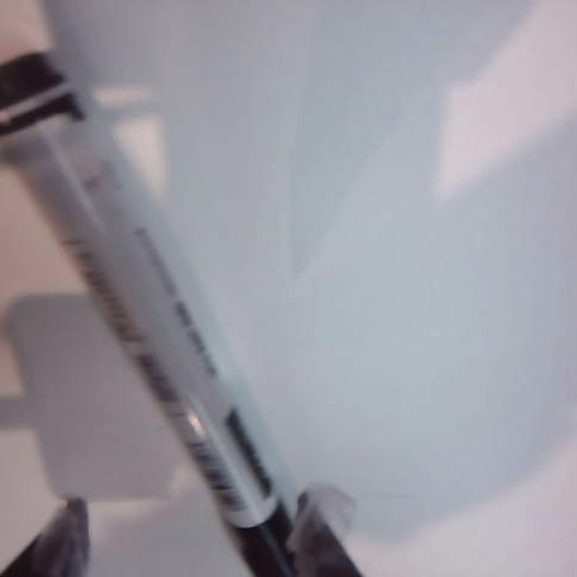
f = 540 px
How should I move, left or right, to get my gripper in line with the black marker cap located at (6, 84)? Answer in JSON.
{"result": "left"}
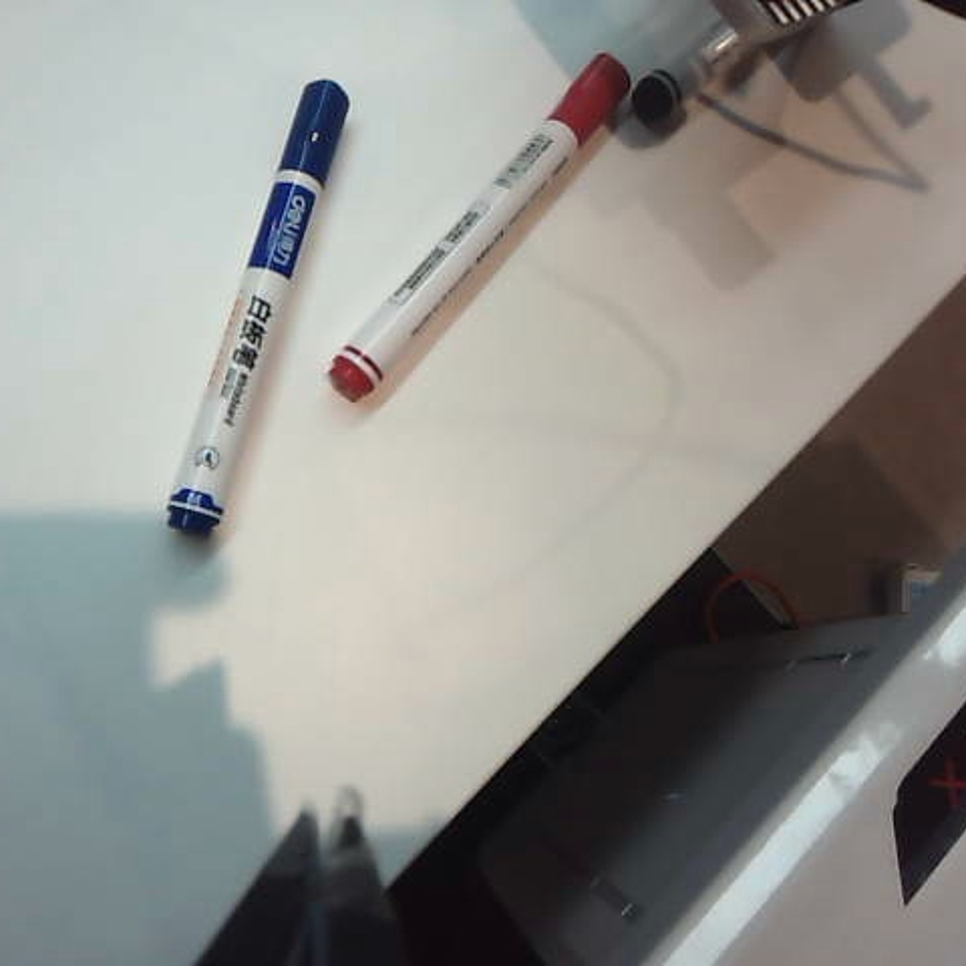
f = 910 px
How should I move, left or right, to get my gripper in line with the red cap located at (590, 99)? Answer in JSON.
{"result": "right"}
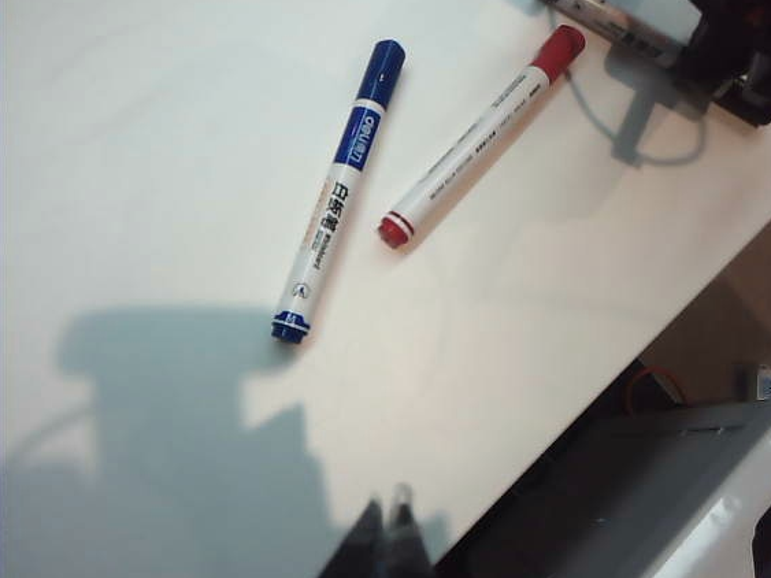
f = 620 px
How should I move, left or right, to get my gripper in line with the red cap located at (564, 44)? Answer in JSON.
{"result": "right"}
